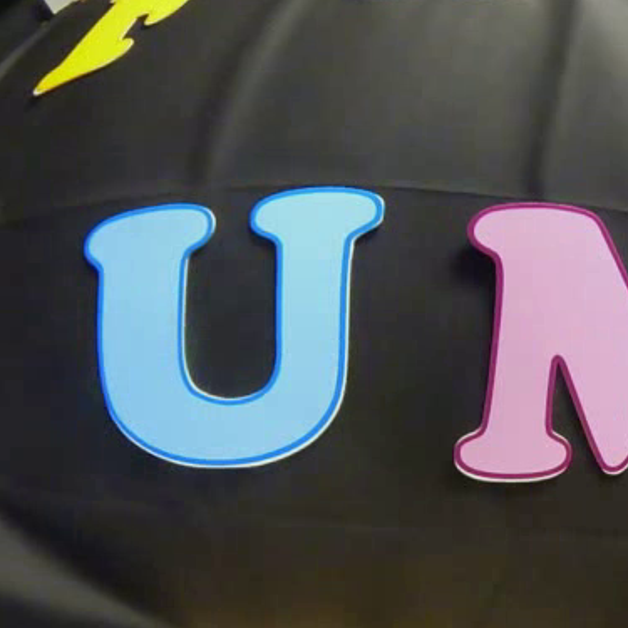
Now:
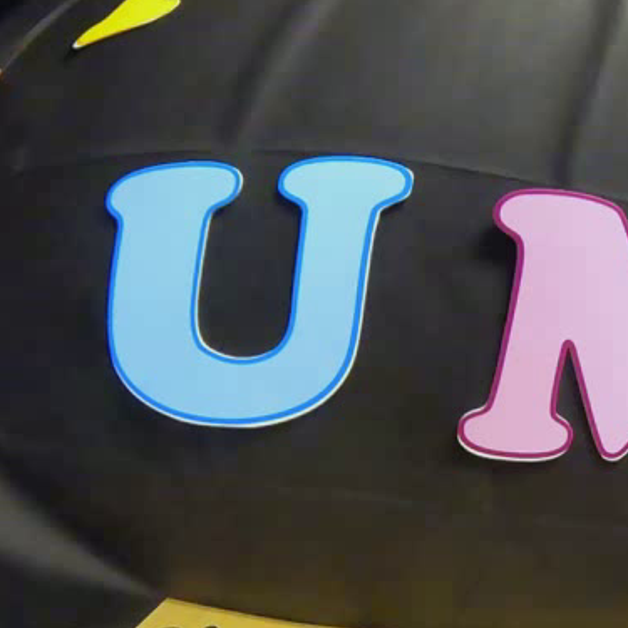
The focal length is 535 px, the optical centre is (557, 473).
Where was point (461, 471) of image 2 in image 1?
[463, 495]
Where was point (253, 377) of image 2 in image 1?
[247, 417]
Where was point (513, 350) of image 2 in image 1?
[502, 370]
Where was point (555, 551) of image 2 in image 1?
[566, 569]
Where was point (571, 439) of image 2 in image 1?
[571, 456]
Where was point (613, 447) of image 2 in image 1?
[614, 461]
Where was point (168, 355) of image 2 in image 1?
[161, 401]
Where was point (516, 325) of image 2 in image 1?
[503, 344]
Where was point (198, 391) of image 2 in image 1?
[195, 434]
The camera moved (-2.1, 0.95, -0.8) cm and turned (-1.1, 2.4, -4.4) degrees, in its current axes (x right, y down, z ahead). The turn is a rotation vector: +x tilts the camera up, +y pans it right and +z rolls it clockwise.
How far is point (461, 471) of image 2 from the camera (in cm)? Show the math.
In image 1: (463, 495)
Lens distortion: small
Corrected for the turn = (463, 495) rotated by (1.1, -2.4, 4.4) degrees = (439, 477)
Parallax in x = 439 − 461 = -22 px
Pixels from centre = 439 − 557 = -118 px
Depth = (focal length × move right − pixels from centre × move ahead) / parallax = (535 × (-2.1) − (-118) × (-0.8)) / (-22) = (-1123.5 − 94.4) / (-22) = -1217.9 / (-22) = 55.4 cm
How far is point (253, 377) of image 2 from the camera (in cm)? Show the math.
In image 1: (247, 417)
Lens distortion: too large to triangulate
Depth by eye ≈ 44.3 cm
